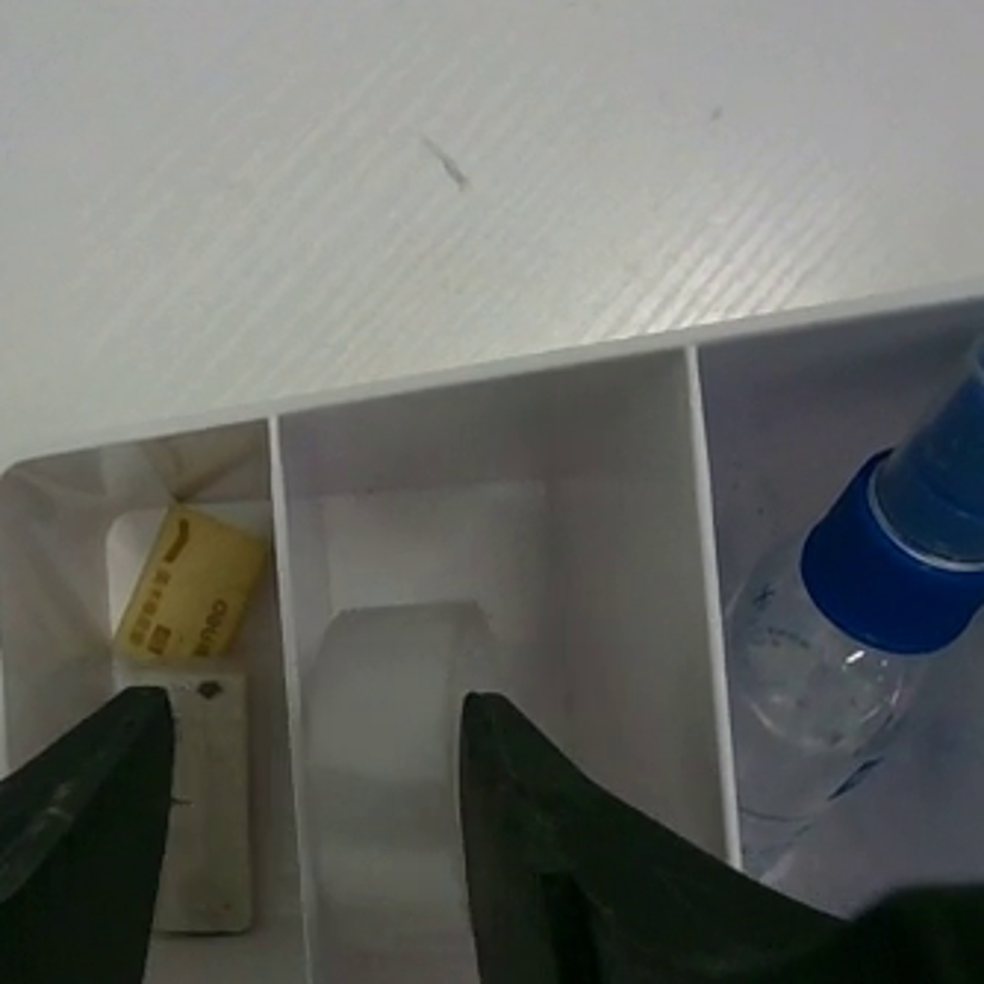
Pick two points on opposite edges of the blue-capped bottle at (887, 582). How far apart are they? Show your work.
Physical size ≈ 2.1 cm
Opposite edges: (815, 531), (959, 634)
Size in pixels = √((959 - 815)² + (634 - 531)²) = 177 px
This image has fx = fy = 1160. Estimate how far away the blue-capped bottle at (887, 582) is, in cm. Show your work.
Distance from the camera = focal length × physical size / size in pixels = 1160 × 2.1 / 177 = 13.8 cm
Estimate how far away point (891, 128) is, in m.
0.240
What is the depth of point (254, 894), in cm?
22.8
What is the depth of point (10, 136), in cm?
24.4
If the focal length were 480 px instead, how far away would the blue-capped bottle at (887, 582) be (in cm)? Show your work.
Distance from the camera = focal length × physical size / size in pixels = 480 × 2.1 / 177 = 5.7 cm
